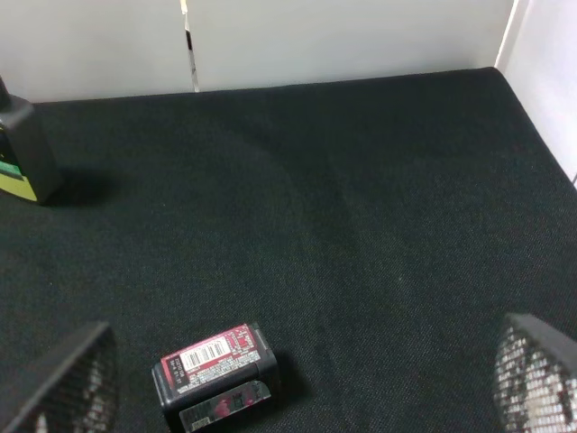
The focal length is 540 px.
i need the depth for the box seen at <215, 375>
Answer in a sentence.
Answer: The camera sees the box seen at <215, 375> at a depth of 0.359 m.
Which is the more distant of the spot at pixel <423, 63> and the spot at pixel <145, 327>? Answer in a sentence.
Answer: Depth comparison of the spot at pixel <423, 63> and the spot at pixel <145, 327>: the farther is the spot at pixel <423, 63>.
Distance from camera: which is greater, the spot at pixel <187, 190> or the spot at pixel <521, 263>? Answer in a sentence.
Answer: Of the spot at pixel <187, 190> and the spot at pixel <521, 263>, the one with the larger depth is the spot at pixel <187, 190>.
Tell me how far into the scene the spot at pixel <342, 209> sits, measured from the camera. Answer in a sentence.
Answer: Measured from the camera, the spot at pixel <342, 209> is 0.522 m away.
